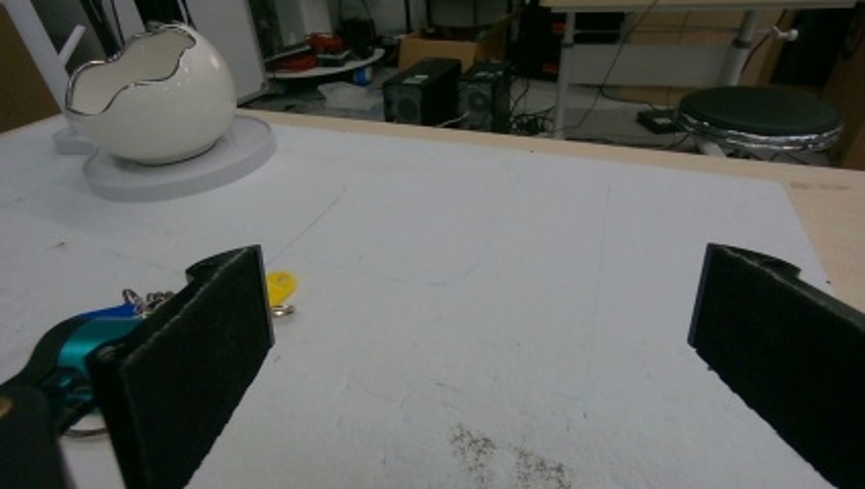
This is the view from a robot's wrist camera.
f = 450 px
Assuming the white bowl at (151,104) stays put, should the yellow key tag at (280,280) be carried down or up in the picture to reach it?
Up.
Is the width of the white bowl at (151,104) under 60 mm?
Nope.
